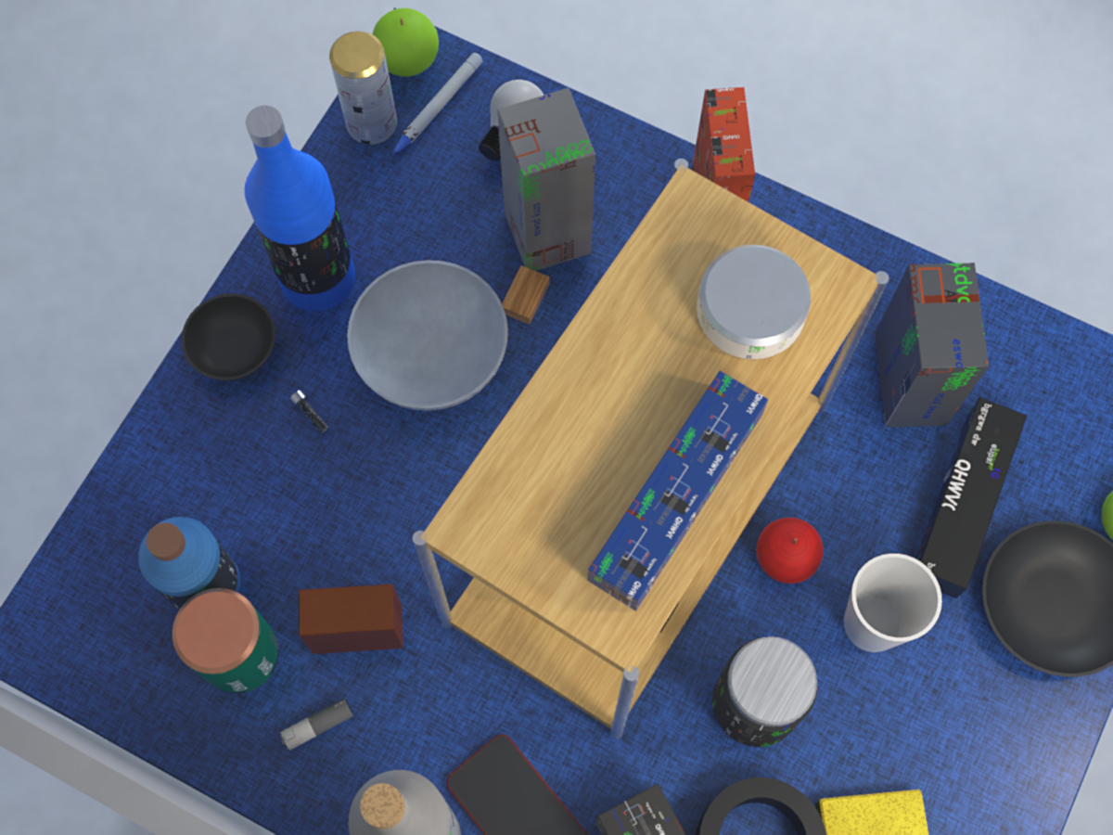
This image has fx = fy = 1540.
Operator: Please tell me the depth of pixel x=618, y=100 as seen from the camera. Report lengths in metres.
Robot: 2.51 meters
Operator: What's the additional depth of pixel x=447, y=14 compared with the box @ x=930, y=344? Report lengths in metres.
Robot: 1.21 meters
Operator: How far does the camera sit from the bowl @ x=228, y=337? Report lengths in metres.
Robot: 1.52 meters
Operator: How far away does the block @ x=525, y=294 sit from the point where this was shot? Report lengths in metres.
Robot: 1.52 meters
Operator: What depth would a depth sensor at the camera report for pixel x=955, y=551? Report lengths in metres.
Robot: 1.41 meters
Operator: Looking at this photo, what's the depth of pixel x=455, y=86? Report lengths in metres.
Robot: 1.61 meters
